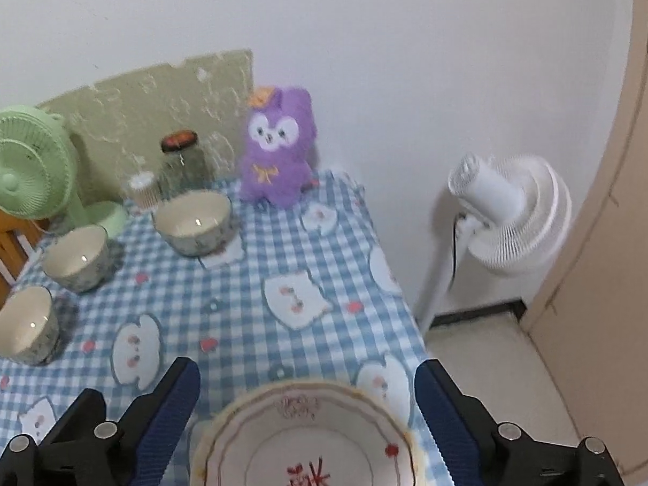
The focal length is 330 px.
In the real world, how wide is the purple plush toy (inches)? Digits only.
4.9
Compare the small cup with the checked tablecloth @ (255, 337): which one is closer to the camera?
checked tablecloth
